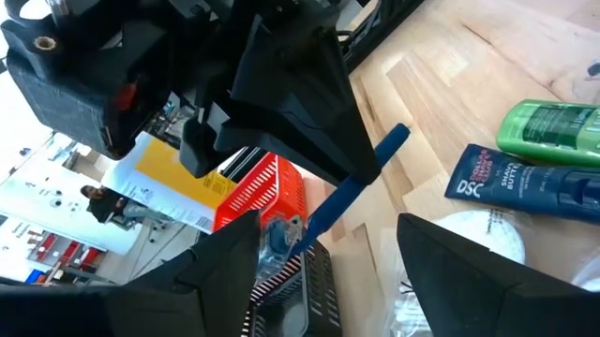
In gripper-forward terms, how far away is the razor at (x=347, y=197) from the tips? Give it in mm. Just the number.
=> 28
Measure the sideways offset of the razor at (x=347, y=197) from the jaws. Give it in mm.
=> 10 to the right
